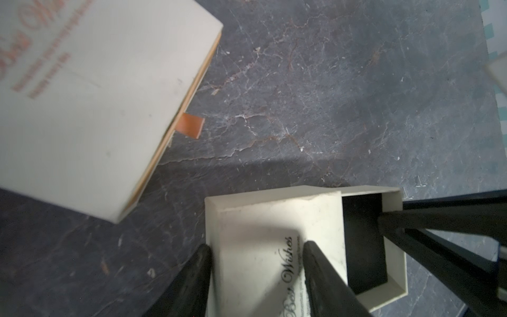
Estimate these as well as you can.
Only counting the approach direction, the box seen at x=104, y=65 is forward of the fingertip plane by 1.0cm.
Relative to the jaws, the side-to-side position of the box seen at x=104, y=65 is 5.6cm left.
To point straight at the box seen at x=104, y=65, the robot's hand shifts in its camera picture up.
